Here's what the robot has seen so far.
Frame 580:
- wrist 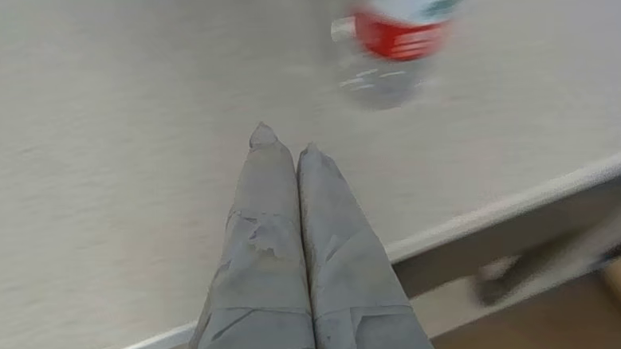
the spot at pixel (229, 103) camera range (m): 0.356
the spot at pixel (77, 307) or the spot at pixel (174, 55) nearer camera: spot at pixel (77, 307)
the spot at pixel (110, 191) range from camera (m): 0.318
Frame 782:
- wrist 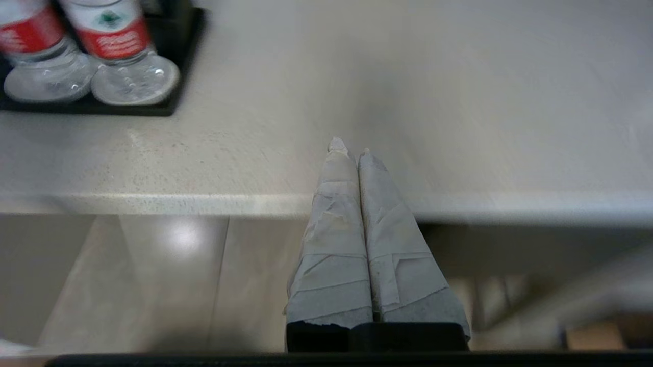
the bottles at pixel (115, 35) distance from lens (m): 0.342
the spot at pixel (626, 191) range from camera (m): 0.371
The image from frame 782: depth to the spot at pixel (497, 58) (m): 0.486
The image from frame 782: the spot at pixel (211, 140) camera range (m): 0.363
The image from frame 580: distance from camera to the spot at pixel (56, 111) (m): 0.340
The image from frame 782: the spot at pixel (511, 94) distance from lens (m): 0.446
